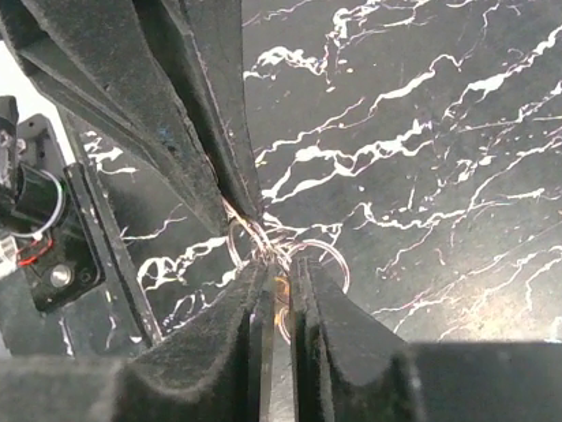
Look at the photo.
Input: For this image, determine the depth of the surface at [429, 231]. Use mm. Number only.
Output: 421
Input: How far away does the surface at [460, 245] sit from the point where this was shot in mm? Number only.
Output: 412
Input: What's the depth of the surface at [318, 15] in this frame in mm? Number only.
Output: 500
